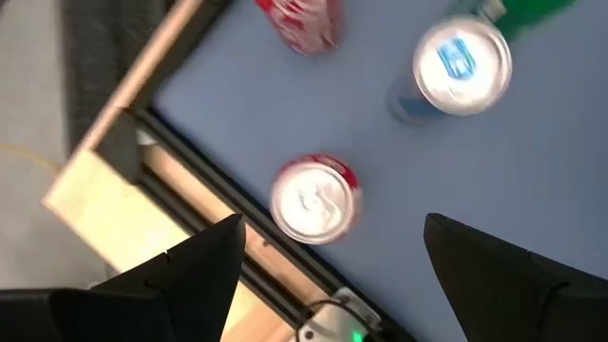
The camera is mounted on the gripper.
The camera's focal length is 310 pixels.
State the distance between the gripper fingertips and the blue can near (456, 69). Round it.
The blue can near (456, 69) lies roughly 13 cm from the fingertips.
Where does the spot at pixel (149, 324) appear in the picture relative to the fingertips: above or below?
In the picture, the spot at pixel (149, 324) is below the fingertips.
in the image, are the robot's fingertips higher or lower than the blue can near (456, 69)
The robot's fingertips are lower in the image.
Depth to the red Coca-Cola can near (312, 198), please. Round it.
The depth of the red Coca-Cola can near (312, 198) is 21 cm.
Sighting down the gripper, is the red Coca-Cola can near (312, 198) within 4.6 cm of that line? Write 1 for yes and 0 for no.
1
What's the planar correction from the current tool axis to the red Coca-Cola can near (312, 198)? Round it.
To center the red Coca-Cola can near (312, 198) on the tool axis, the gripper moves 1 cm left and 3 cm down.
